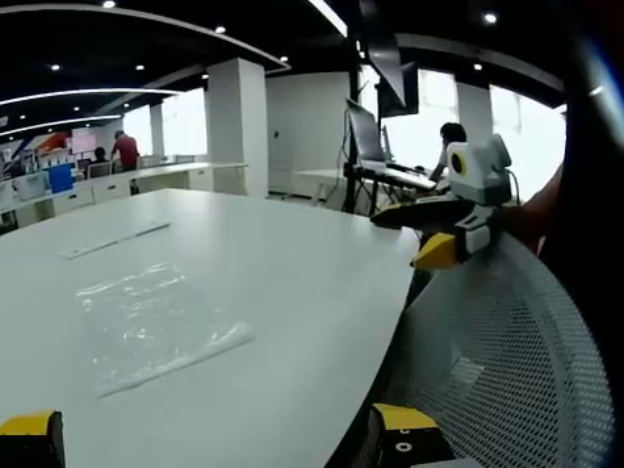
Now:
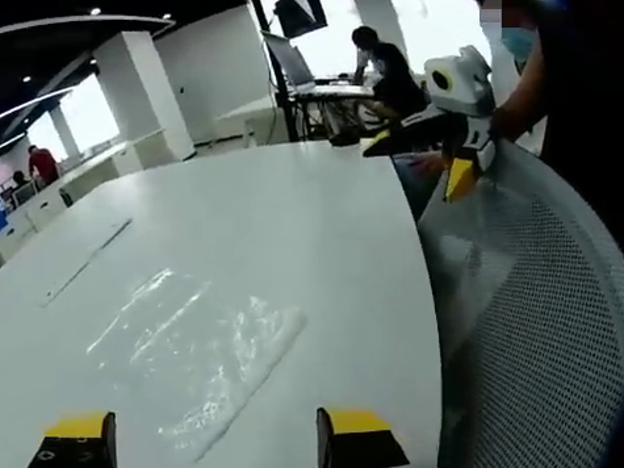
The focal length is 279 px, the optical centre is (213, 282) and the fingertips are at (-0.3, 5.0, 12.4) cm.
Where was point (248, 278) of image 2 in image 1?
[229, 294]
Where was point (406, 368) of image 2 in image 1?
[315, 408]
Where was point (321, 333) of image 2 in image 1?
[258, 352]
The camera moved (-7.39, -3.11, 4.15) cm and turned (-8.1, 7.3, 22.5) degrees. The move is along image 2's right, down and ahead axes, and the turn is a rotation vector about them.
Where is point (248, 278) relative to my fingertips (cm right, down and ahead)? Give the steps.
In image 1: (229, 294)
Lens distortion: small
Corrected for the turn = (229, 294) rotated by (8.1, -7.3, -22.5) degrees = (190, 255)
Disparity in x = 190 - 248 = -58 px
Pixels from centre = 190 - 213 = -23 px
Depth = (focal length · move right - pixels from centre · move ahead) / disparity = (279 · (-7.39) - (-23) · 4.15) / (-58) = (-2061.81 - (-95.45)) / (-58) = -1966.36 / (-58) = 33.9 cm
Right of the camera ≈ 4.4 cm
Down from the camera ≈ -0.5 cm
Offset = (right, down, depth) - fingertips = (4.4, -0.5, 33.9) - (-0.3, 5.0, 12.4) = (4.7, -5.5, 21.5) cm
If I closed now, would that point be between the fingertips? no
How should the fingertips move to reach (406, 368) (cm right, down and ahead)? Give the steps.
In image 1: (315, 408)
Lens distortion: too large to triangulate
Estimated depth ≈ 18.3 cm
Right of the camera ≈ 16.2 cm
Down from the camera ≈ 7.2 cm
Offset = (right, down, depth) - fingertips = (16.2, 7.2, 18.3) - (-0.3, 5.0, 12.4) = (16.5, 2.2, 5.9) cm
If I closed now, would that point be between the fingertips? no
